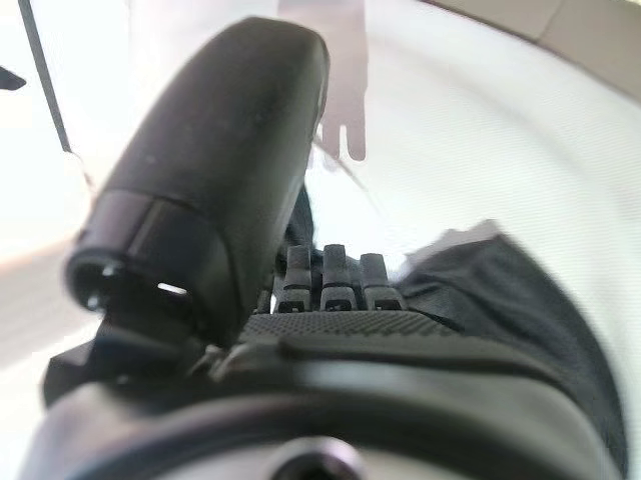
* **the surface at (125,341) vs the surface at (516,242) nearer camera:** The surface at (125,341)
* **the surface at (441,244) vs the surface at (330,226) nearer camera:** The surface at (441,244)
* **the surface at (317,23) distance to camera:** 0.34 meters
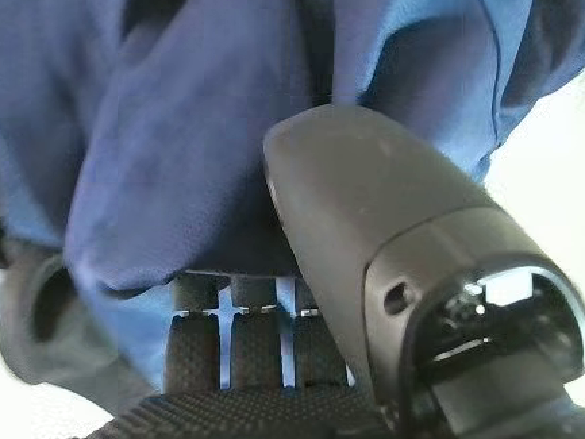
* **the surface at (482,46) vs the surface at (6,60) nearer camera:** The surface at (482,46)
* **the surface at (480,66) vs the surface at (574,11) nearer camera:** The surface at (480,66)
* **the surface at (461,41) distance to camera:** 0.13 meters
